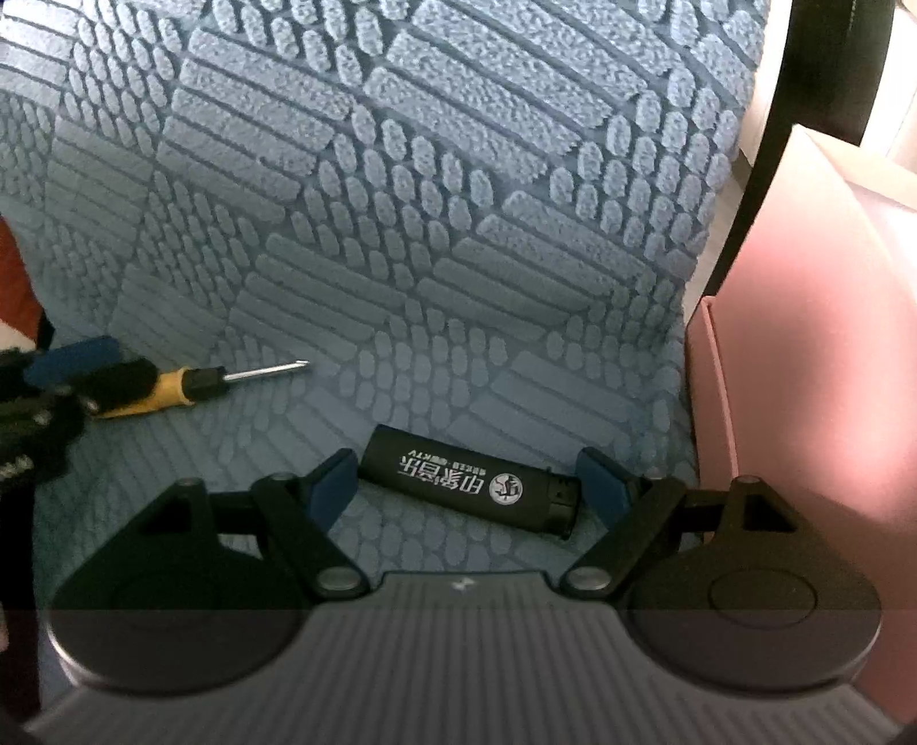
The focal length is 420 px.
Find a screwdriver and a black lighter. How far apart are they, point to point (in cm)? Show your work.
Screwdriver: pixel (186, 386), depth ~ 16.0 cm
Black lighter: pixel (508, 492), depth ~ 11.9 cm
Offset in the image plane ~ 14.0 cm
Depth offset = 16.0 - 11.9 = 4.1 cm
Total distance = sqrt(offset in the image plane**2 + depth offset**2) = sqrt(14.0**2 + 4.1**2) = 14.6 cm
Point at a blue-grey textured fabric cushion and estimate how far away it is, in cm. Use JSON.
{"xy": [459, 205], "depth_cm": 12.9}
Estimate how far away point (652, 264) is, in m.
0.140
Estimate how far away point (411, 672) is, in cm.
4.0
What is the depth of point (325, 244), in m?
0.145
